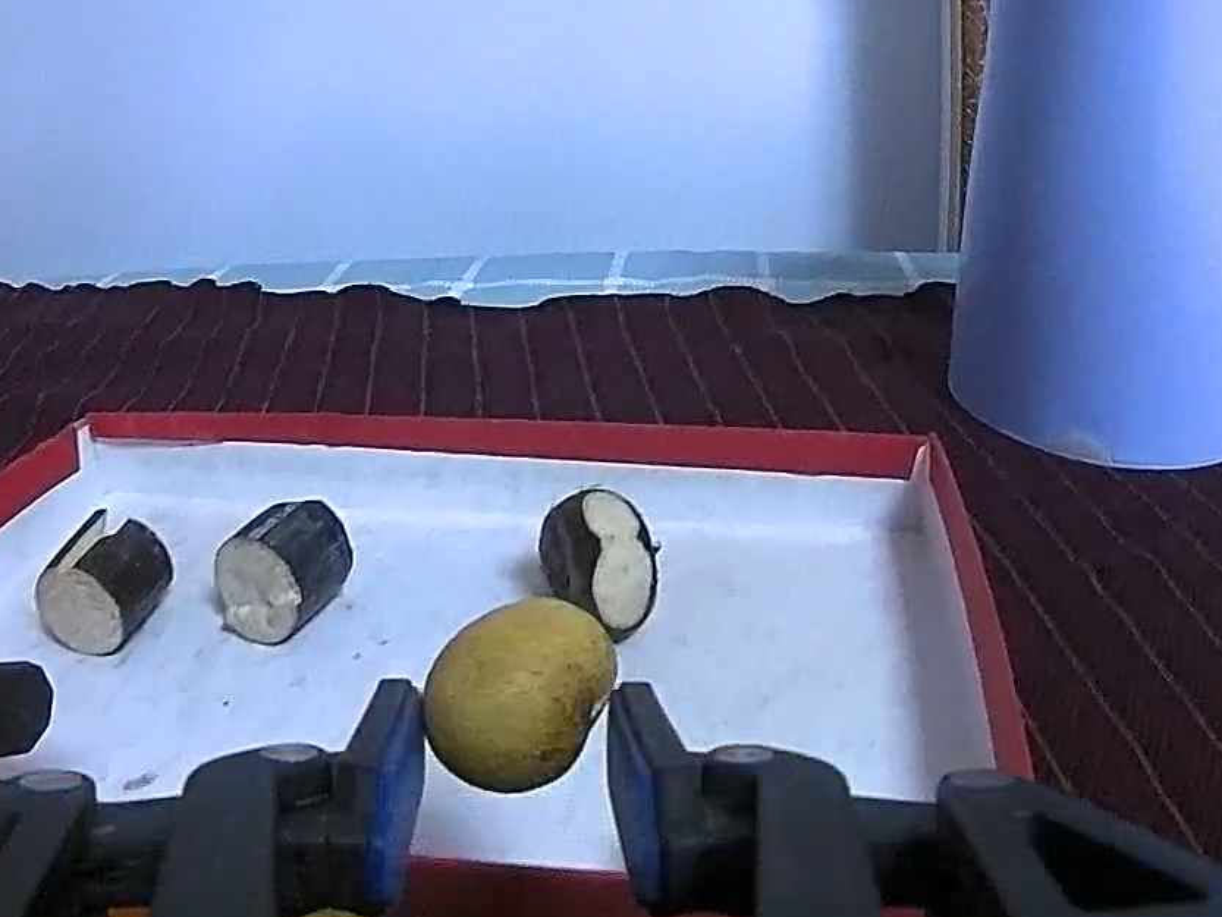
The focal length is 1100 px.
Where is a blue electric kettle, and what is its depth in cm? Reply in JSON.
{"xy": [1134, 272], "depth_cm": 36.2}
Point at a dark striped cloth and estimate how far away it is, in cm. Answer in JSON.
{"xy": [1166, 609], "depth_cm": 29.3}
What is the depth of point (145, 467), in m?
0.40
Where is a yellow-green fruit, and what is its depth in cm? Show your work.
Pixel: (515, 696)
Opposite edges: (468, 781), (563, 602)
Span in the image = √((563 − 468)² + (781 − 602)²) = 203 px
Actual span ≈ 2.7 cm
Depth = focal length × actual span ÷ span in the image = 1100 × 2.7 ÷ 203 = 14.6 cm
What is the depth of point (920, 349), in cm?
50.8
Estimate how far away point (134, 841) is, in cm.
8.6
